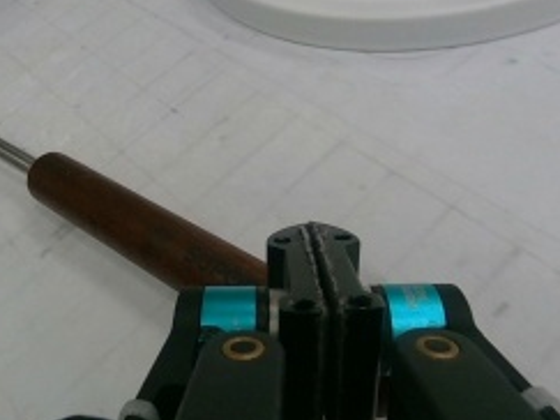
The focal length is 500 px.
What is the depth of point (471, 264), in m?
0.12
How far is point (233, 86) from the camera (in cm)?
17.8
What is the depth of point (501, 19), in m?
0.16
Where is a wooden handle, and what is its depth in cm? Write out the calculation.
Pixel: (123, 220)
Opposite edges: (128, 260), (158, 205)
Size in the image = sqrt((158 - 128)^2 + (260 - 205)^2) = 63 px
Actual size: about 1.7 cm
Distance from the camera = focal length * actual size / size in the image = 500 * 1.7 / 63 = 13.5 cm
